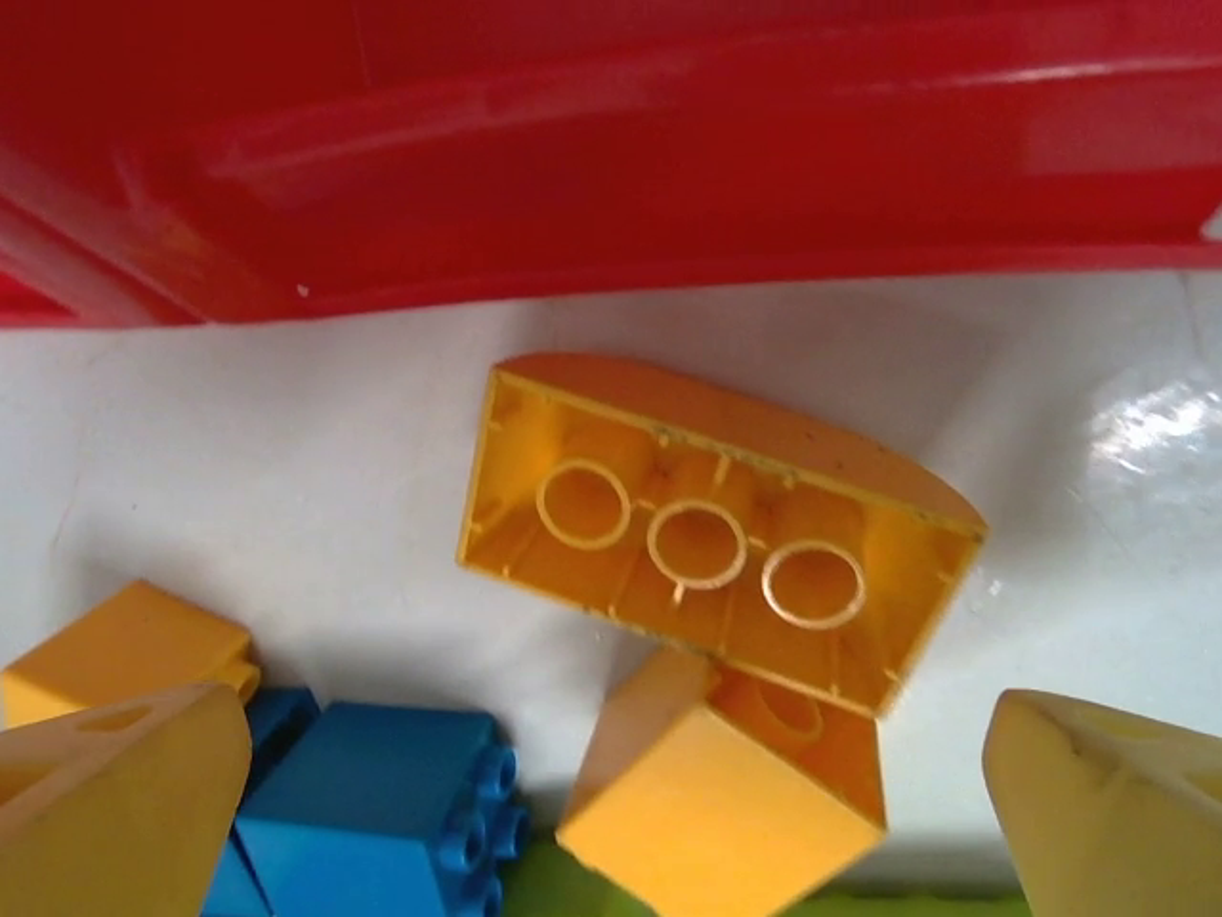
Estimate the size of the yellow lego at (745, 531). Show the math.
Actual size ≈ 6.3 cm
Endpoints: (481, 434), (943, 605)
Size in the image = √((943 − 481)² + (605 − 434)²) = 493 px
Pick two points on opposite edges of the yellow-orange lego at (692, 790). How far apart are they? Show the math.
Actual size ≈ 4.6 cm
Endpoints: (586, 751), (864, 853)
Size in the image = √((864 − 586)² + (853 − 751)²) = 296 px
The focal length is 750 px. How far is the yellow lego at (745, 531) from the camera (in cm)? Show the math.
Distance = focal length × actual size ÷ size in the image = 750 × 6.3 ÷ 493 = 9.6 cm
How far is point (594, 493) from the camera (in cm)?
10.8
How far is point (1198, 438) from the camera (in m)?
0.099
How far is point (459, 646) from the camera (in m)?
0.146
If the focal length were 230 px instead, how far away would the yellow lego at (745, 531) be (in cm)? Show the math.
Distance = focal length × actual size ÷ size in the image = 230 × 6.3 ÷ 493 = 2.9 cm
